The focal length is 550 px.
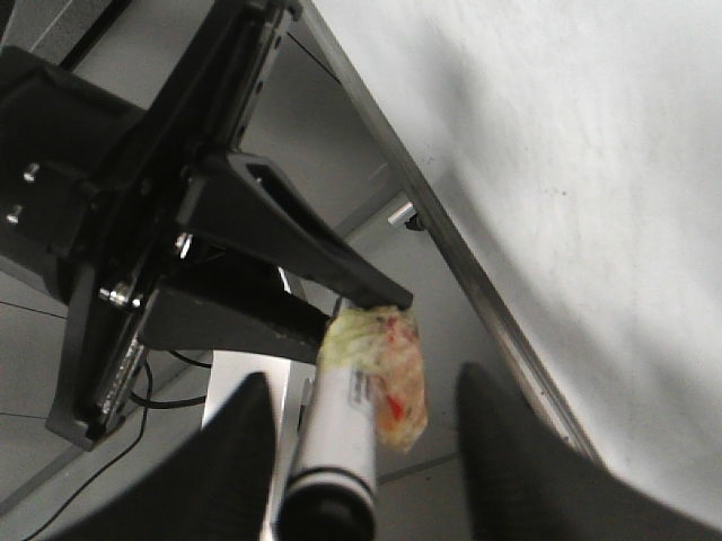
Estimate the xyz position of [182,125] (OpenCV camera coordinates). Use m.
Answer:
(-0.052, -0.038, 0.158)

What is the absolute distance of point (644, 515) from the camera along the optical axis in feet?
0.210

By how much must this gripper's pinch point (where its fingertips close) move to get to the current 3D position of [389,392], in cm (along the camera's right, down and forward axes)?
(0.5, -0.1, 1.2)

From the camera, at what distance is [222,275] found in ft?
0.563

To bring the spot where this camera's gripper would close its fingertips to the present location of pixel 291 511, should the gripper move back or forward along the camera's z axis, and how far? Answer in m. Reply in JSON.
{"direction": "back", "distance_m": 0.031}

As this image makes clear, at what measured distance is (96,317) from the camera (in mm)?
170

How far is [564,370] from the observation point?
221 millimetres

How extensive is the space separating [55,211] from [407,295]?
9.7cm

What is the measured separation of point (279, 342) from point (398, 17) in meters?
0.206

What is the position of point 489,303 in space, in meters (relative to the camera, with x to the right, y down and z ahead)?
(0.059, 0.021, 0.263)

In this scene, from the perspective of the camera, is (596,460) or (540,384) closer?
(596,460)

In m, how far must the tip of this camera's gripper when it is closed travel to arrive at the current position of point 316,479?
0.030

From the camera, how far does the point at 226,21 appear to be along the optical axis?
0.512 feet

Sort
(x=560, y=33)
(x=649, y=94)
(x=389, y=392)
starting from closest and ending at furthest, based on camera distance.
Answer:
(x=389, y=392) < (x=649, y=94) < (x=560, y=33)

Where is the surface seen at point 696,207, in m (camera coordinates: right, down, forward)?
(0.087, -0.013, 0.146)

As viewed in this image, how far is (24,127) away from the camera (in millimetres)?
147

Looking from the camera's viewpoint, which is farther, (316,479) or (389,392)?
(389,392)

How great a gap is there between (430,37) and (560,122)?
4.10 inches

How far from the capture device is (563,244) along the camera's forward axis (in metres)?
0.203

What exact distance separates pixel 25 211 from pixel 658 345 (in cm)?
18.6

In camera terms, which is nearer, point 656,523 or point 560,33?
point 656,523

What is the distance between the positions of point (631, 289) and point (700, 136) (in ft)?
0.176

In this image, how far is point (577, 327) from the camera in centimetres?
20.8

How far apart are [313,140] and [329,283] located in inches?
47.97

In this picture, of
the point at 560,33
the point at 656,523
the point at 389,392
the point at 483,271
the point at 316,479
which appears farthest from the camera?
the point at 483,271

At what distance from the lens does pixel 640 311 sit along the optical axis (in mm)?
174

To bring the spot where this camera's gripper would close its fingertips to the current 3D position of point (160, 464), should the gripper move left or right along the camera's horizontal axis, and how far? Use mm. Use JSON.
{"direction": "left", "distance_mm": 30}
